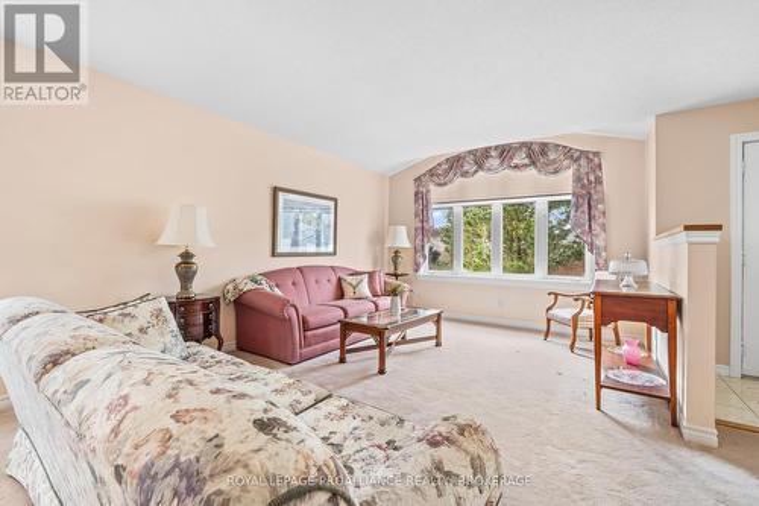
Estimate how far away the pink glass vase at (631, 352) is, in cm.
262.9
